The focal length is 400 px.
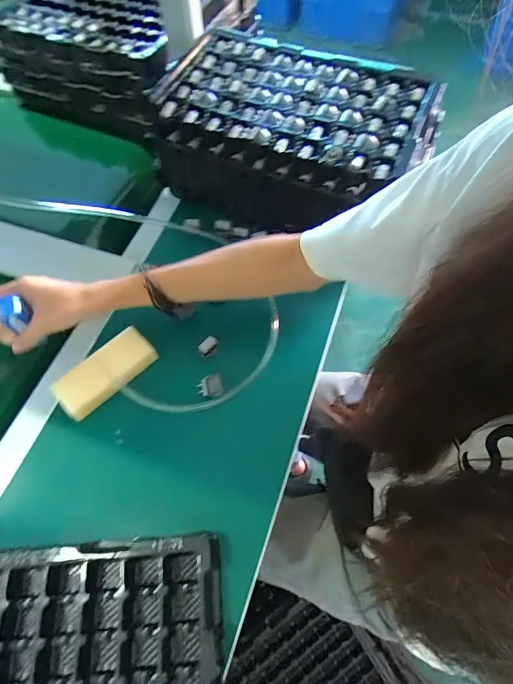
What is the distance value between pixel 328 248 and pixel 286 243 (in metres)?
0.06

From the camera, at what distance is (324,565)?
1.747ft

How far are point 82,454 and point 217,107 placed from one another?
18.21 inches

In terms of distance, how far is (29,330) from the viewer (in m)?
0.47

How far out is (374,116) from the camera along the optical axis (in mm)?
493

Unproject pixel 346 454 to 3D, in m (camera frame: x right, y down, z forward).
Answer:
(0.126, 0.158, 0.556)

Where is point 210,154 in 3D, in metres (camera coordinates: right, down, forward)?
(-0.061, -0.248, 0.526)

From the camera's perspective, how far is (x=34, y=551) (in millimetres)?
390

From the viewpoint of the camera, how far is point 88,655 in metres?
0.36

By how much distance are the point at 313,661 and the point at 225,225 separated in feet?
2.85

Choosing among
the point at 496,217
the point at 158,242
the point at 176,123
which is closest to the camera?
the point at 496,217

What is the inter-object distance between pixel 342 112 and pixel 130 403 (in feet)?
1.47

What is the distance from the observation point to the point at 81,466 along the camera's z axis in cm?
45.9

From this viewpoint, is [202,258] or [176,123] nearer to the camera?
[202,258]

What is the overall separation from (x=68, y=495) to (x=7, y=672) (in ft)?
0.51

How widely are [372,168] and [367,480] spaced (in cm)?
38.9

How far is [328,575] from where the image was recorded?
526mm

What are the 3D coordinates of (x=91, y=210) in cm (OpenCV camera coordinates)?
(-22.0, -17.5, 53.0)

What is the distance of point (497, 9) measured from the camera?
69.56 inches

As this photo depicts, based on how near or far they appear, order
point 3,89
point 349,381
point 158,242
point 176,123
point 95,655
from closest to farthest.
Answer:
point 95,655 → point 176,123 → point 158,242 → point 349,381 → point 3,89

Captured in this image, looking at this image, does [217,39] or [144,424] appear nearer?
[144,424]

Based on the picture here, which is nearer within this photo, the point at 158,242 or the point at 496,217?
the point at 496,217

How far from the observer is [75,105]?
708 millimetres
